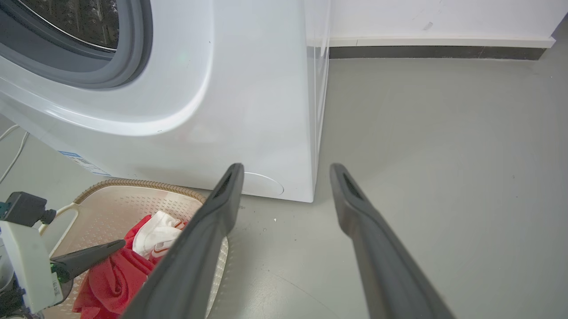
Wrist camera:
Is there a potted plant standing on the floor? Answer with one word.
No

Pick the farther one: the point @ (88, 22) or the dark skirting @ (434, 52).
the dark skirting

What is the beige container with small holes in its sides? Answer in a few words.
A laundry basket

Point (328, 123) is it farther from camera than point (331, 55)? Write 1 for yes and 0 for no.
0

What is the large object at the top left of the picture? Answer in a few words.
A front-loading washing machine

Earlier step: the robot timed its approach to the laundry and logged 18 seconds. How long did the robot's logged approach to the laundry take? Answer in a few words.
18 seconds

